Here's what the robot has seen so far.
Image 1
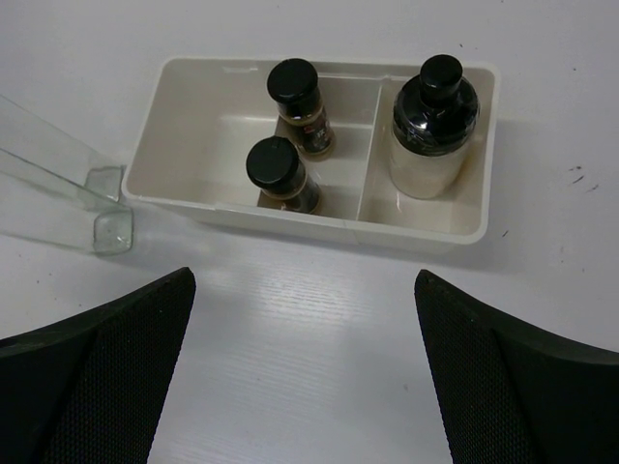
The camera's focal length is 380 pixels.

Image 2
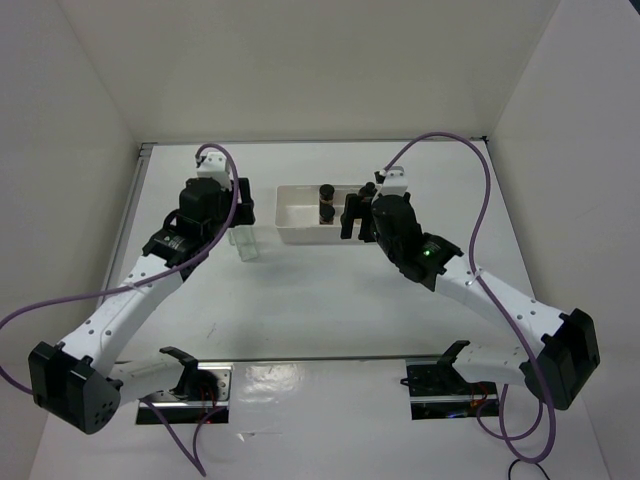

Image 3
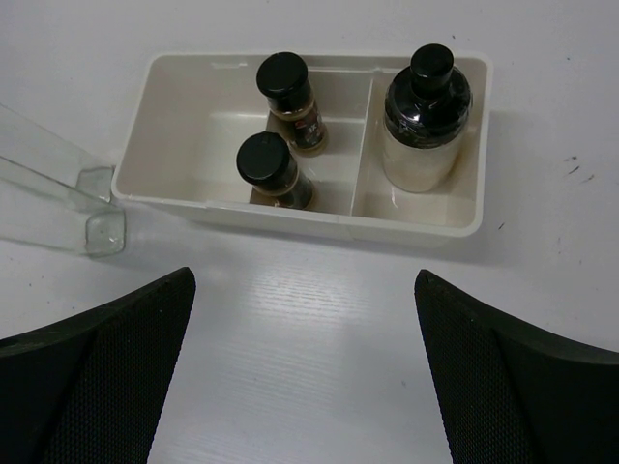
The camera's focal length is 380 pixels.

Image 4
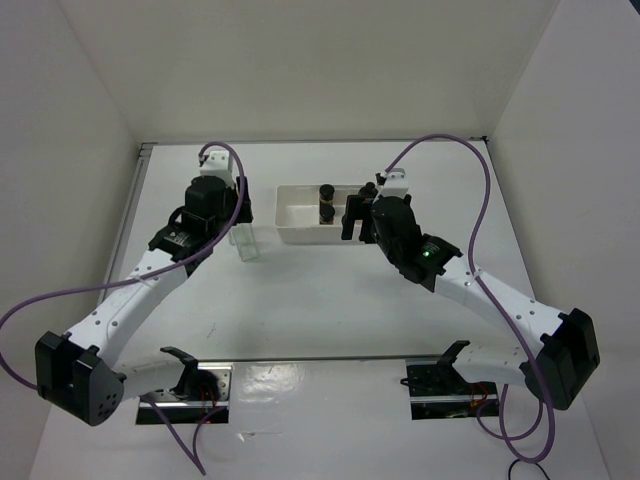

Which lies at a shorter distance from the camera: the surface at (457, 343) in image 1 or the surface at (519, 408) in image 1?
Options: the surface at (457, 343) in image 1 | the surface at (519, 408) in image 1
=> the surface at (519, 408) in image 1
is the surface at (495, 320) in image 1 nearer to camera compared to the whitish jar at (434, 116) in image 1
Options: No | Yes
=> Yes
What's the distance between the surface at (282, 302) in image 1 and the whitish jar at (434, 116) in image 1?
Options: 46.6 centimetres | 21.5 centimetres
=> 21.5 centimetres
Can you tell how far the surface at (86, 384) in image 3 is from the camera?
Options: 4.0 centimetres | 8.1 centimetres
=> 8.1 centimetres
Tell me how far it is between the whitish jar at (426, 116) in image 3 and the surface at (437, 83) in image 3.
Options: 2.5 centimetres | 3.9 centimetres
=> 2.5 centimetres
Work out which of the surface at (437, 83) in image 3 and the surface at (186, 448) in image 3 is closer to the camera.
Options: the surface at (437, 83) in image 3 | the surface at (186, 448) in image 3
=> the surface at (437, 83) in image 3
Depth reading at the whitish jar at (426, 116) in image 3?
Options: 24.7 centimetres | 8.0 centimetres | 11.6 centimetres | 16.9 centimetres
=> 24.7 centimetres
